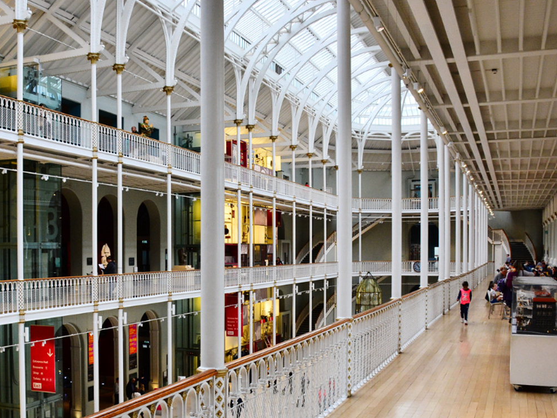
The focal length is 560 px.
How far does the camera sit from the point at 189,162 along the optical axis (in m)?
20.5

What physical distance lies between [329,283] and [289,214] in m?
5.57

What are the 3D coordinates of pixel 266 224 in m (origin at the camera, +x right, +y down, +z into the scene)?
(-0.67, 0.88, 32.32)

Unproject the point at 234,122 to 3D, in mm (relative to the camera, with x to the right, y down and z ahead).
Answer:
(-1847, -3642, 23543)

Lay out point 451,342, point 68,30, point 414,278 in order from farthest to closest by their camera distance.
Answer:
1. point 414,278
2. point 68,30
3. point 451,342

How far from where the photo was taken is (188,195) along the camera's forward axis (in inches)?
946

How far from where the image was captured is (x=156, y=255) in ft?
82.8

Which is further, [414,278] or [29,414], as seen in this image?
[414,278]

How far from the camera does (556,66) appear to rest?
37.5ft

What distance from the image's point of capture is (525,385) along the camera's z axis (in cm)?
830

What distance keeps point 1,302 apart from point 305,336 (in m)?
9.72

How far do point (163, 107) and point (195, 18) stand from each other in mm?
3630

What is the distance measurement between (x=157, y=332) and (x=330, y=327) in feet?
57.0

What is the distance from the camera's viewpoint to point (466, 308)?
15.1 m

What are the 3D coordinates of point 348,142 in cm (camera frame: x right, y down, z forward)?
(107, -101, 857)

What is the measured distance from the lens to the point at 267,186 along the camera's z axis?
85.2ft

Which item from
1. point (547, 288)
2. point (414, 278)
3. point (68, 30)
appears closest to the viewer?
point (547, 288)

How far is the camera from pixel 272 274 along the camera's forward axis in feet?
82.6

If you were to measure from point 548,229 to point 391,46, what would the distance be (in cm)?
4010

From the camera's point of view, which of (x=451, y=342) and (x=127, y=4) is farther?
(x=127, y=4)

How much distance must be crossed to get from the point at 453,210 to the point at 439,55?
93.9ft

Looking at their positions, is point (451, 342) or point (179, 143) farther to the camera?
point (179, 143)

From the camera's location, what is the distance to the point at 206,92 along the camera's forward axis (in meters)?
4.94
